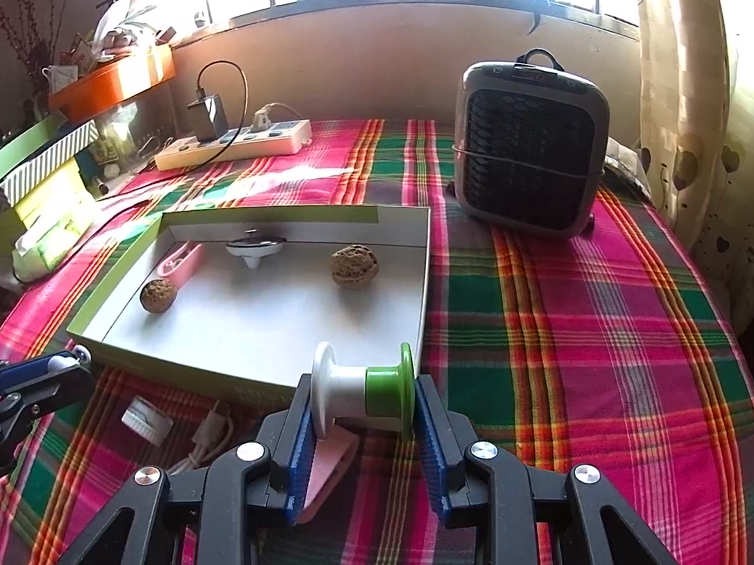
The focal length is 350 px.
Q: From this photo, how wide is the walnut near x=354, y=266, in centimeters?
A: Around 3.0 cm, I'd say.
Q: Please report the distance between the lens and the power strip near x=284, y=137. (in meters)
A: The depth is 0.410 m.
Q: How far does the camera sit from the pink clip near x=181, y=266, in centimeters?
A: I'd say 24.8 cm.
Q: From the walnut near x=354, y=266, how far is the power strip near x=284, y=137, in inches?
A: Approximately 11.2 in.
